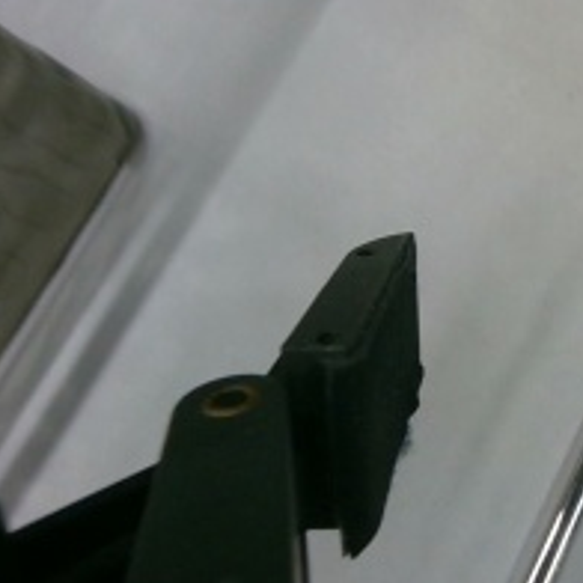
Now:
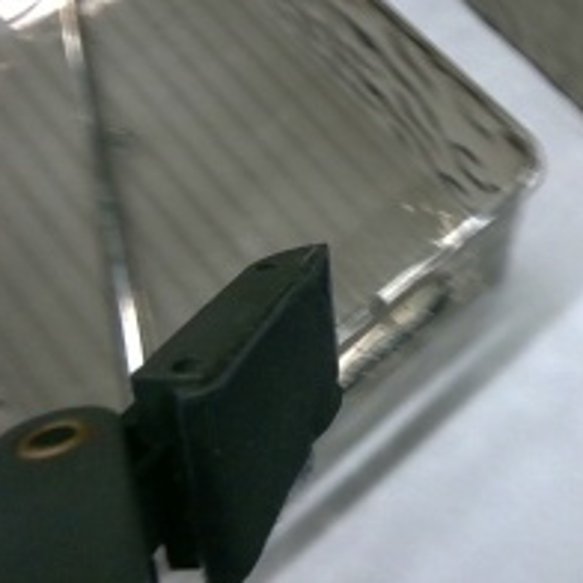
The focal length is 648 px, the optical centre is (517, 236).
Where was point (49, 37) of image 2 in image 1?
out of view
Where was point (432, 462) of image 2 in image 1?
[119, 386]
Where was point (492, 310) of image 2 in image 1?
[143, 192]
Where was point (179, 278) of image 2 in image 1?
out of view
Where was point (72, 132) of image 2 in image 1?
out of view
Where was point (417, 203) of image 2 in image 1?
hidden
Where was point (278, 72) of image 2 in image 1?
out of view
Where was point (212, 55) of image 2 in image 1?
out of view
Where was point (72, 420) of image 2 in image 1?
on the gripper
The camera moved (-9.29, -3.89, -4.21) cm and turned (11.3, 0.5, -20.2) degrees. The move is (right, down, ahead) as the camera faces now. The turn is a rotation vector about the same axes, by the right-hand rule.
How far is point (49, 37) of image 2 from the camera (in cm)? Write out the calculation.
Same point in image 1: out of view, so can't triangulate
Depth ≈ 24.7 cm
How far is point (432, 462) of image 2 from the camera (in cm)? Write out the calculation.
Same point in image 1: (119, 386)
Lens distortion: small
Corrected for the turn = (119, 386) rotated by (-11.3, -0.5, 20.2) degrees = (41, 367)
Shift in x = 41 − 432 = -391 px
Pixels from centre = 41 − 517 = -476 px
Depth = (focal length × move right − pixels from centre × move ahead) / shift = (648 × (-9.29) − (-476) × (-4.21)) / (-391) = (-6019.92 − 2003.96) / (-391) = -8023.88 / (-391) = 20.5 cm
